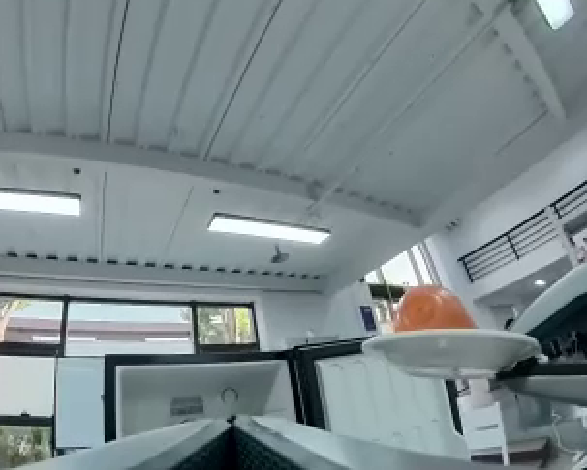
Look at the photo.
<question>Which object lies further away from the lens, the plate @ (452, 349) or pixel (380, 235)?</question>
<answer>Pixel (380, 235).</answer>
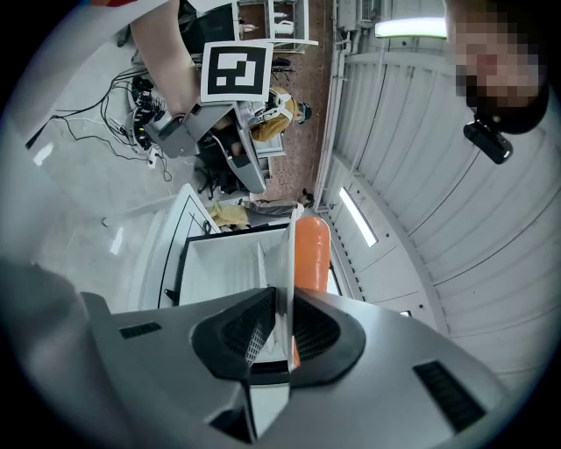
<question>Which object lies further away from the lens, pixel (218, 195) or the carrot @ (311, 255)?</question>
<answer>Pixel (218, 195).</answer>
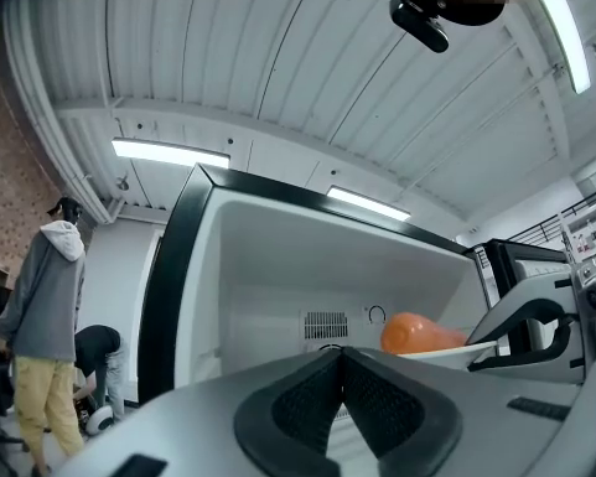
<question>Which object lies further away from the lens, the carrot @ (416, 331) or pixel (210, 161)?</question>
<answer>Pixel (210, 161).</answer>
